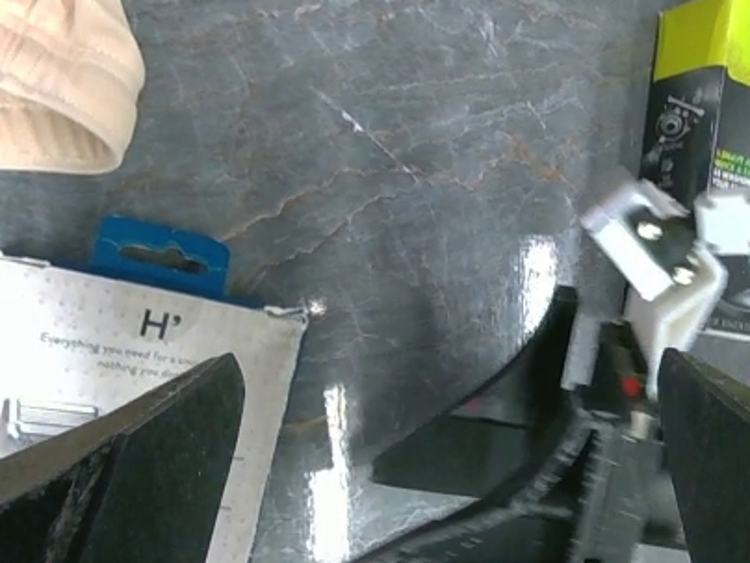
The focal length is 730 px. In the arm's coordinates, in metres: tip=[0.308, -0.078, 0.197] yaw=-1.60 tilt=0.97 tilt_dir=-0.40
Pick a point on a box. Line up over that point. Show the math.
Box: at (745, 73)
Going straight down, the gripper lands at: (268, 324)
Offset right in the picture ≈ 0.248 m
Offset up in the picture ≈ 0.125 m
Picture right, in the arm's axes = (cos(yaw), sin(yaw)) = (cos(-1.60), sin(-1.60)) = (-0.029, -1.000)
Picture up, in the arm's axes = (-sin(yaw), cos(yaw)) = (1.000, -0.029)
Move = offset right × picture right + offset up × picture up = 0.248 × (-0.029, -1.000) + 0.125 × (1.000, -0.029) = (0.118, -0.252) m
Goal = tip + move = (0.308, -0.078) + (0.118, -0.252) = (0.426, -0.330) m
Length of the move = √(0.118² + (-0.252)²) = 0.278 m
Lined up already (within 0.02 m)? 0.278 ≥ 0.02, so no
